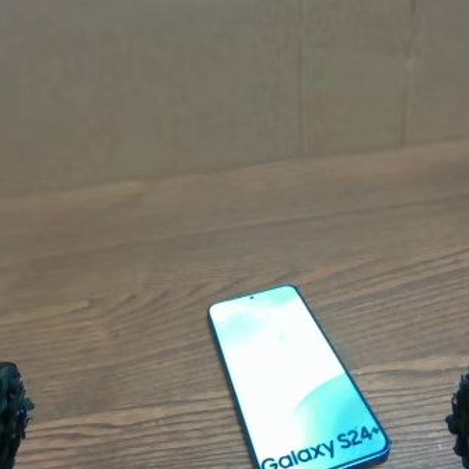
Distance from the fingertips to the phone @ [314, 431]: 187 millimetres.
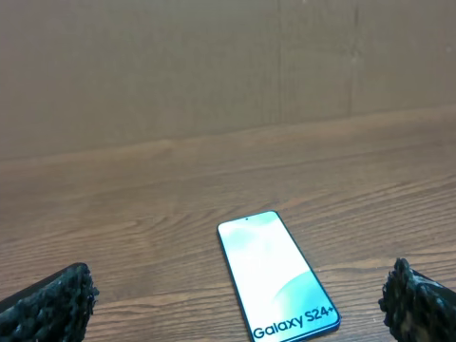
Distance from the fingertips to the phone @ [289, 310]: 187 millimetres.
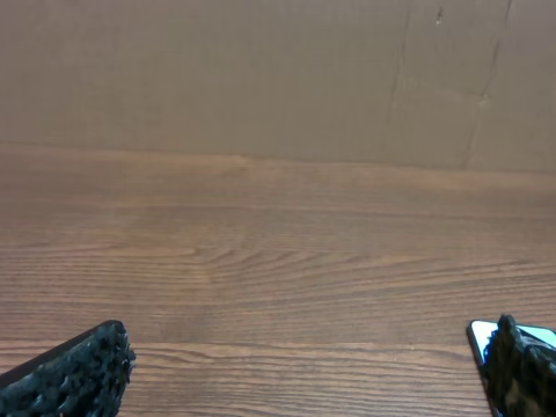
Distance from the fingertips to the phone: 272 millimetres.
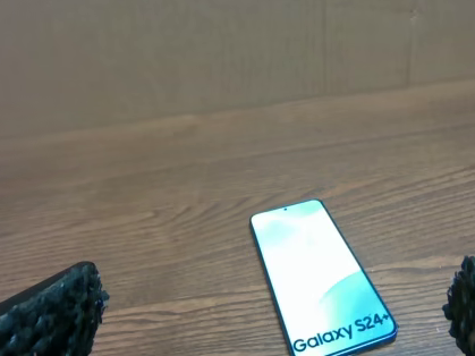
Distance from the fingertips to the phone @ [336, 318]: 187 millimetres.
